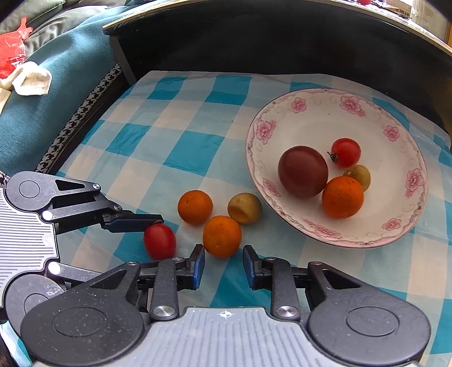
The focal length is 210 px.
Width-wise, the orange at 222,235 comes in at 1.2 in.
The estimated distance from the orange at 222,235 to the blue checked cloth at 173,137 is 6.1 in.
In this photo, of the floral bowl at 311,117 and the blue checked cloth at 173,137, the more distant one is the blue checked cloth.
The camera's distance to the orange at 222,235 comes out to 6.0 in.
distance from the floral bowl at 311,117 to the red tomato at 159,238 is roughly 7.9 in
